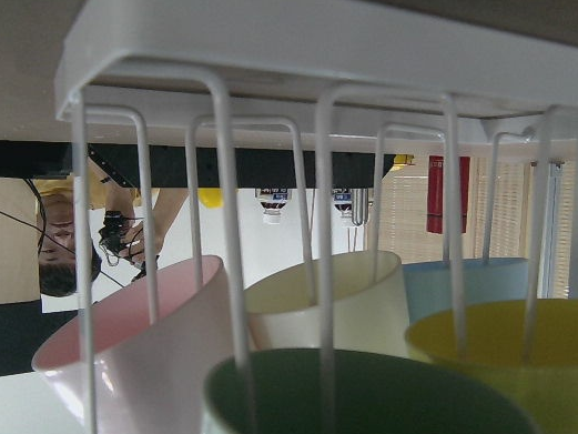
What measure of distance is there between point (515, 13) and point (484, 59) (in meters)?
0.011

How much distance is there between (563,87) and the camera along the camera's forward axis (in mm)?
123

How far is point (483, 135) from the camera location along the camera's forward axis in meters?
0.290

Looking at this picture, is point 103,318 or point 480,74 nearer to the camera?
point 480,74

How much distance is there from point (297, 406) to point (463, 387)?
4.4 cm

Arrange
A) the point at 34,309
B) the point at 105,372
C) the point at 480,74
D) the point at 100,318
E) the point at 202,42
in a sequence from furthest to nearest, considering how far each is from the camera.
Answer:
the point at 34,309, the point at 100,318, the point at 105,372, the point at 480,74, the point at 202,42

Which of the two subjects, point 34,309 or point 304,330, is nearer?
point 304,330

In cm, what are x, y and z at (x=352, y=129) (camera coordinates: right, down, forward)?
(3.0, -4.2, 24.6)

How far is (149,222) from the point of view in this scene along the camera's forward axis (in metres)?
0.183

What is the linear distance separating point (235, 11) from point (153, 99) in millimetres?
131

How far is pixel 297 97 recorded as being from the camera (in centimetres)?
22.0

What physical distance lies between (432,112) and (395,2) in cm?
17.5

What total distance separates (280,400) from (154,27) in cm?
10.0

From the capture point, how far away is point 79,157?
13.1 cm

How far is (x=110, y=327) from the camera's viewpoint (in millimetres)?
215

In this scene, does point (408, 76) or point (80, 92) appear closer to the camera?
point (408, 76)

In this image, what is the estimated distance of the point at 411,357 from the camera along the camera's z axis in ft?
0.496

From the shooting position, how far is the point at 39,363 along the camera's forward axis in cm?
18.0

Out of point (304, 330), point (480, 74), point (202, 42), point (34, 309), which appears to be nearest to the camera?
point (202, 42)

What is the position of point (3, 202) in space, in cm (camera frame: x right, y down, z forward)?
(-55.8, -2.8, 101.9)

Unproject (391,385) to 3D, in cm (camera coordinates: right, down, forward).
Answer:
(2.9, 4.7, 14.3)

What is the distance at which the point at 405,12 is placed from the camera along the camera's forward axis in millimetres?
99

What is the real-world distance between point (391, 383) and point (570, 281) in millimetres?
155
